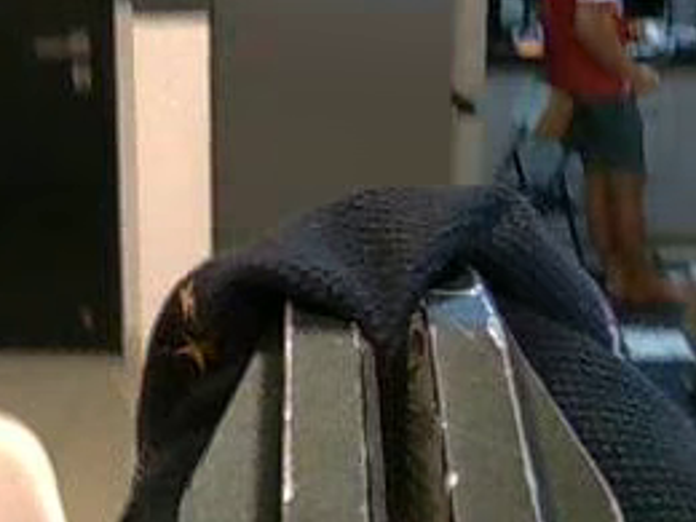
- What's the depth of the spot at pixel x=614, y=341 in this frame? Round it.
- 12 centimetres
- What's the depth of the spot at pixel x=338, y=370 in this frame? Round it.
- 9 centimetres
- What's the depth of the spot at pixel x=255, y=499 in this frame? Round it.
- 8 centimetres
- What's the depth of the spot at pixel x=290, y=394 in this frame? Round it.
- 9 centimetres
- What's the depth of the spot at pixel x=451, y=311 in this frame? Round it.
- 10 centimetres
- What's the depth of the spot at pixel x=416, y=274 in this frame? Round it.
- 10 centimetres
